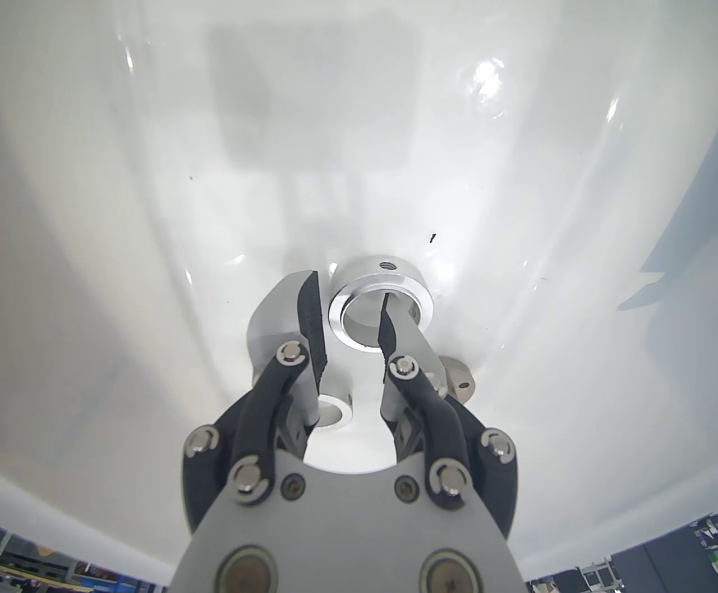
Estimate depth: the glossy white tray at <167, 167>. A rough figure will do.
~10 centimetres

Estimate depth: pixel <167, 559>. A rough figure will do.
~13 centimetres

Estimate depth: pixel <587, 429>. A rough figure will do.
~24 centimetres

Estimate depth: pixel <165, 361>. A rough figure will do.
~17 centimetres

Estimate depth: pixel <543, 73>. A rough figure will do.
~8 centimetres

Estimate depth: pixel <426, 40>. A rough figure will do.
~8 centimetres

